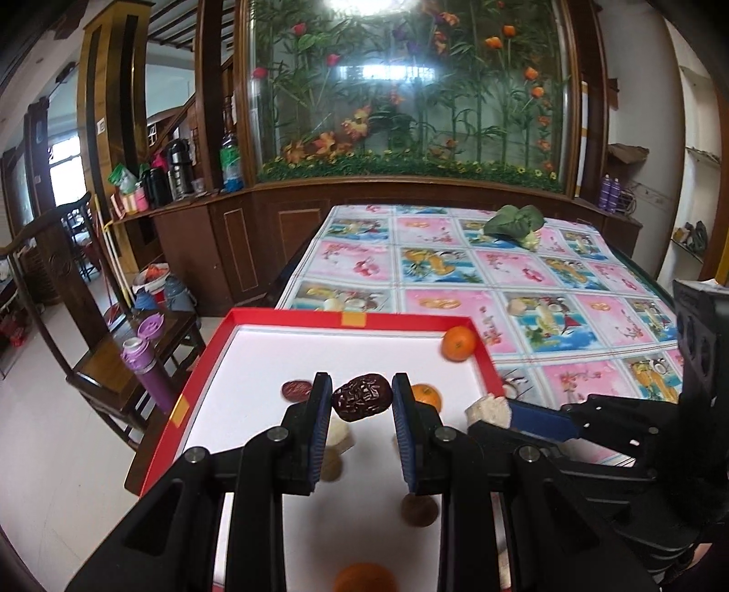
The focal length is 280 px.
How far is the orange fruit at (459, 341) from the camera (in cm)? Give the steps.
Real span ≈ 3.4 cm
Endpoints: (459, 326), (459, 361)
Span in the image = 361 - 326 = 35 px
Distance from the camera = focal length * real span / span in the image = 280 * 3.4 / 35 = 27.2 cm
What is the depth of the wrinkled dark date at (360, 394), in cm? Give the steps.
Real span ≈ 1.8 cm
Endpoints: (355, 377), (367, 416)
Span in the image = sqrt((367 - 355)^2 + (416 - 377)^2) = 41 px
Distance from the camera = focal length * real span / span in the image = 280 * 1.8 / 41 = 12.3 cm
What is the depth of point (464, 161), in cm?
123.7
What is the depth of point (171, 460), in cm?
15.3
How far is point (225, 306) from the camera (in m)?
1.528
